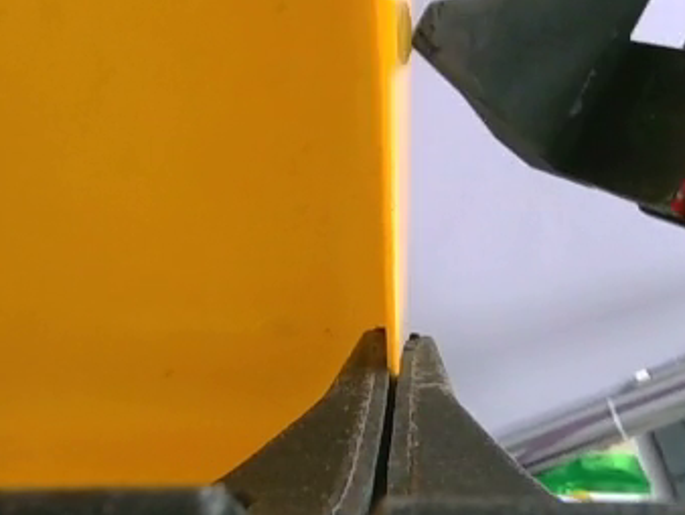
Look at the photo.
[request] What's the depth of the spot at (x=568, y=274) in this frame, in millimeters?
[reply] Its depth is about 758 mm.
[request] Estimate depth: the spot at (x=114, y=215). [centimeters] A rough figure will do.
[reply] That's 20 cm.
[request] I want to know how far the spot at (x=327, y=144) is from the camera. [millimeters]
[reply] 186 mm, roughly.
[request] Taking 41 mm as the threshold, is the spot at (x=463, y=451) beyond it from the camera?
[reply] yes
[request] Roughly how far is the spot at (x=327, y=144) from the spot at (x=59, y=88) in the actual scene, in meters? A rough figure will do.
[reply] Around 0.06 m, point to point.
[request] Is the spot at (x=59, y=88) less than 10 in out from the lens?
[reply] yes
